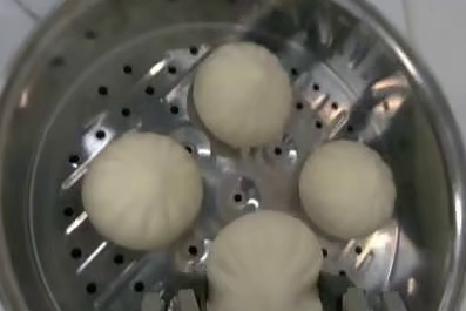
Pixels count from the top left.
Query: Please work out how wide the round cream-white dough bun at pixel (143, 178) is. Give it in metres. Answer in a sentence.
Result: The round cream-white dough bun at pixel (143, 178) is approximately 0.07 metres in width.
